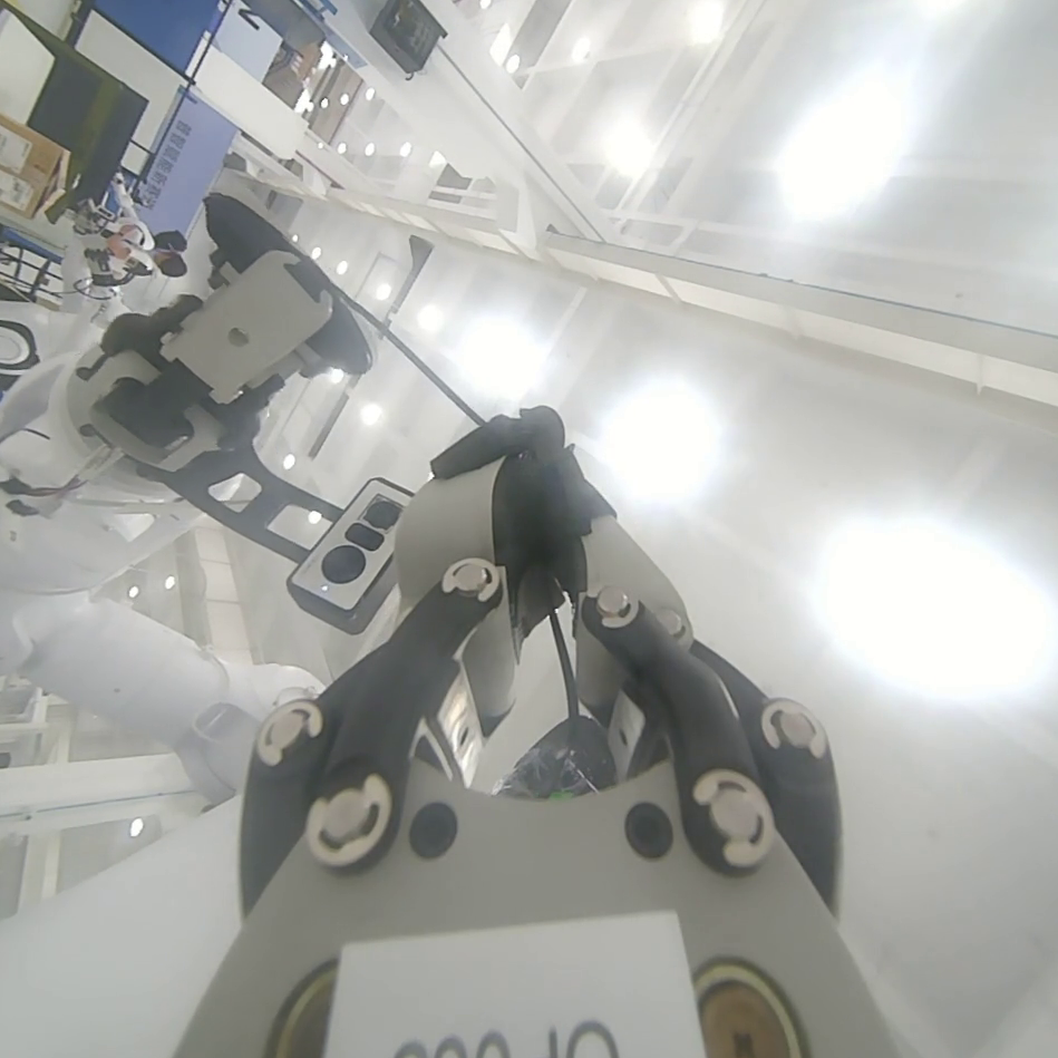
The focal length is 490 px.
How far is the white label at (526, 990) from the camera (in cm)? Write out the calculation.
True size ~ 3.4 cm
Edges: (336, 990), (692, 990)
Size in the image = 692 - 336 = 356 px
Distance = focal length * true size / size in the image = 490 * 3.4 / 356 = 4.7 cm
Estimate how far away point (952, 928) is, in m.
3.695
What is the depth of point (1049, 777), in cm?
348.5
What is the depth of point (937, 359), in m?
4.063
